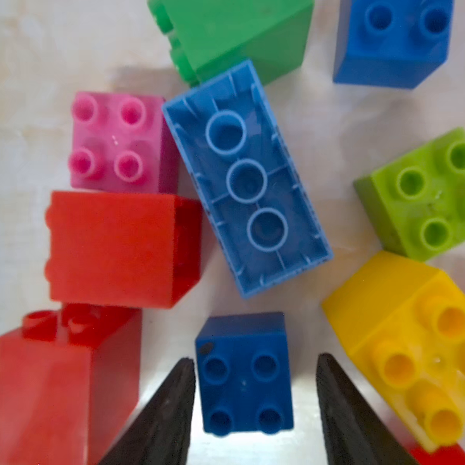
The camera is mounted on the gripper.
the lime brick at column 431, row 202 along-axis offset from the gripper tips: 15 mm
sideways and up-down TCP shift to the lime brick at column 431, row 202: Right: 56 mm, then up: 56 mm
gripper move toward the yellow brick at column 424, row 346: Right: 42 mm, then up: 32 mm, then back: 16 mm
